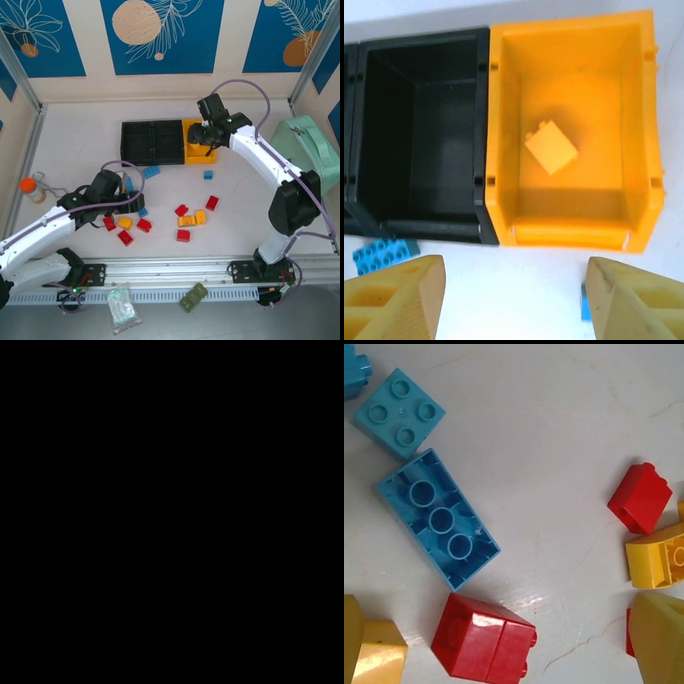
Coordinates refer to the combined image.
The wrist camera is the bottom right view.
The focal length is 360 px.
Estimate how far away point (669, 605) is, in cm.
8.1
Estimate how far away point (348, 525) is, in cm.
17.5
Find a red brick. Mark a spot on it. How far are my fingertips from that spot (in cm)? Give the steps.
Where the fingertips would meet: pixel (495, 612), depth ≈ 9.4 cm
Red brick: pixel (484, 638), depth ≈ 16.9 cm
Forward = object depth − fingertip depth = 16.9 − 9.4 = 7.5 cm
Right of the fingertips ≈ -0.4 cm
Down from the fingertips ≈ 4.1 cm
Straight-line distance = √(forward² + right² + down²) = √(7.5² + (-0.4)² + 4.1²) = 8.6 cm
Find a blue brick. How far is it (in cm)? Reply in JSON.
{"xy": [439, 519], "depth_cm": 17.9}
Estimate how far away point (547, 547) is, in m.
0.22
